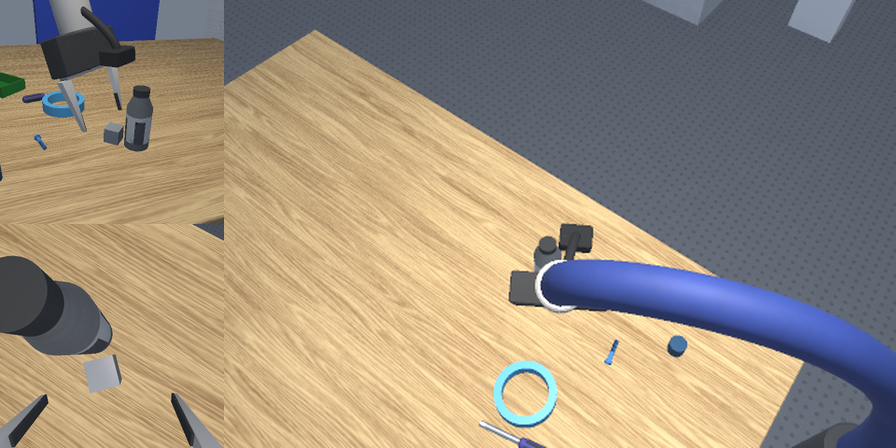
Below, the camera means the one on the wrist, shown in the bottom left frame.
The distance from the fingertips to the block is one inch.
